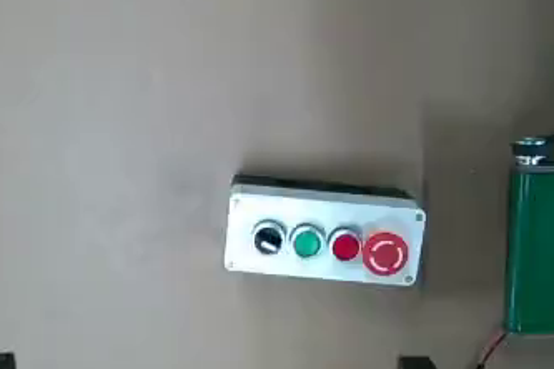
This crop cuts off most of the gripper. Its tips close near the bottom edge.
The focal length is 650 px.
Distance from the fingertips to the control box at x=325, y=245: 41 centimeters.
